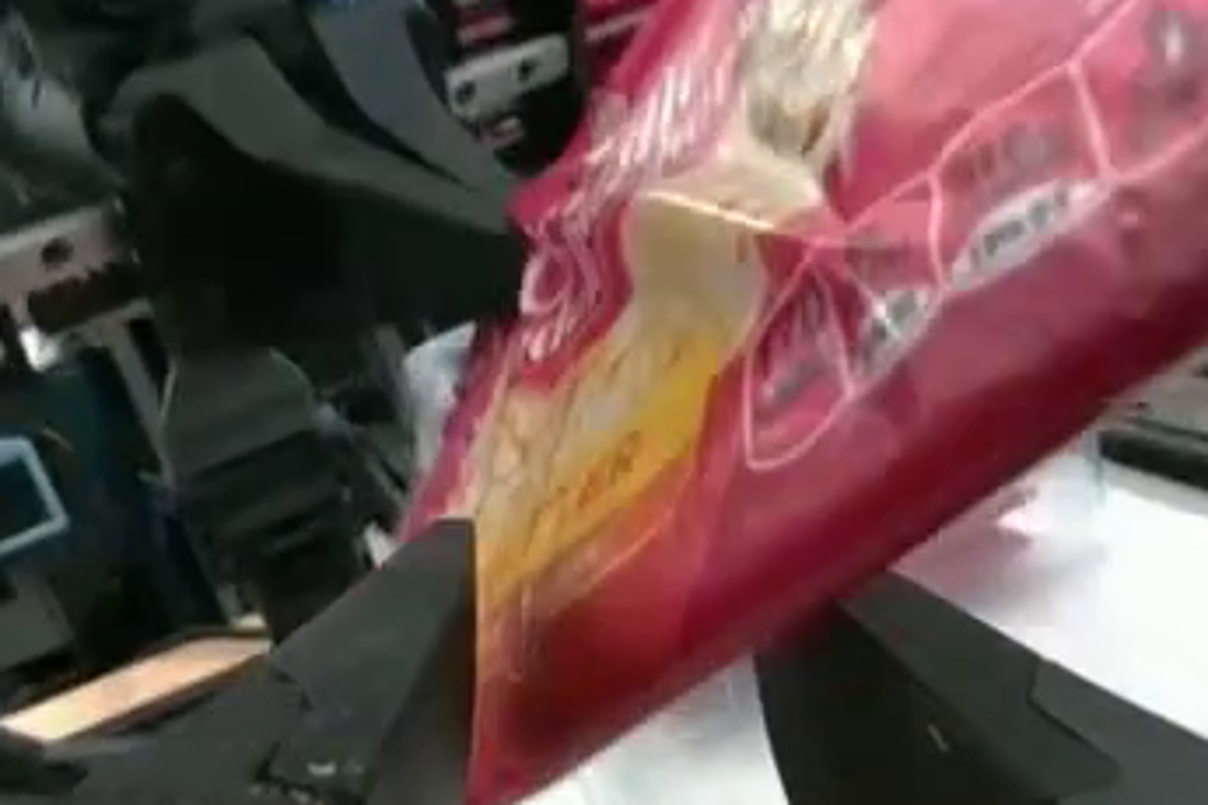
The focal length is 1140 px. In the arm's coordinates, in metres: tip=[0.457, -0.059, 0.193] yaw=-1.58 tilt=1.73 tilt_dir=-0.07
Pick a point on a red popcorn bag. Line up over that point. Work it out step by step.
Red popcorn bag: at (915, 257)
Where the gripper would land: (609, 555)
Offset right in the picture ≈ 0.027 m
Offset up in the picture ≈ -0.027 m (measured in the arm's xy plane; from this camera angle, the point appears above the landing spot)
Picture right, in the arm's axes = (cos(yaw), sin(yaw)) = (cos(-1.58), sin(-1.58)) = (-0.009, -1.000)
Picture up, in the arm's axes = (-sin(yaw), cos(yaw)) = (1.000, -0.009)
Move = offset right × picture right + offset up × picture up = 0.027 × (-0.009, -1.000) + (-0.027) × (1.000, -0.009) = (-0.027, -0.027) m
New position = tip + move = (0.457, -0.059) + (-0.027, -0.027) = (0.430, -0.086) m
Distance to move = √((-0.027)² + (-0.027)²) = 0.038 m
Already lined up (within 0.02 m)? 0.038 ≥ 0.02, so no
